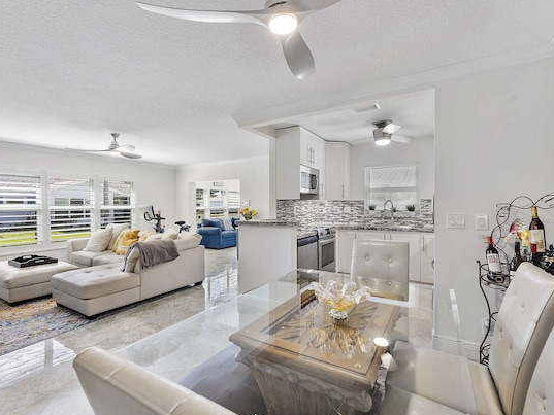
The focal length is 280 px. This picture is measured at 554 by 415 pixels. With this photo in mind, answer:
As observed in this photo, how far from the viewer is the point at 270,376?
3.92 ft

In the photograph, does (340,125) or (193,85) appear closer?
(193,85)

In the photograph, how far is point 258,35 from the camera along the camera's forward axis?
189cm

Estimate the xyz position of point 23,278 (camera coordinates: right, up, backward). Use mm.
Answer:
(-3248, -909, -3562)

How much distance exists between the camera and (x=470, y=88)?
7.47ft

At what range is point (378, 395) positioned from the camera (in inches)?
46.8

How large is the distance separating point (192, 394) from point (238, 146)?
5456 mm

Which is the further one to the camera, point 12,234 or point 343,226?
point 12,234

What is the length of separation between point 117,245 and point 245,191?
335 centimetres

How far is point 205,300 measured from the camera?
3.71 metres

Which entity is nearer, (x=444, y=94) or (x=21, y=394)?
(x=21, y=394)

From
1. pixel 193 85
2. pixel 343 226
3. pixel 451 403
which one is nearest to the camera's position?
pixel 451 403

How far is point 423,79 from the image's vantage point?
8.04ft

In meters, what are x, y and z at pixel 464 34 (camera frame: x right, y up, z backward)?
(1.27, 1.18, -1.89)

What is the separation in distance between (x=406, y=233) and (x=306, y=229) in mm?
1404

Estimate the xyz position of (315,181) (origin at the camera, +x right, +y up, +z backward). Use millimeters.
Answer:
(634, 432, -4652)

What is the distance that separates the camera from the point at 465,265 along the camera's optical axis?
2.32 m

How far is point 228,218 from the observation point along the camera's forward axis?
28.3 feet

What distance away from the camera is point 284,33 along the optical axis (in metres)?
1.39

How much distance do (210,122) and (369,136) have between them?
2.69 meters

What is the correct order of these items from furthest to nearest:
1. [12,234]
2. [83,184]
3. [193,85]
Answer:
[83,184] > [12,234] > [193,85]

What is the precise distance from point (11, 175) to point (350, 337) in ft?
20.9

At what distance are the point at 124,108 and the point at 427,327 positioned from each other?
147 inches
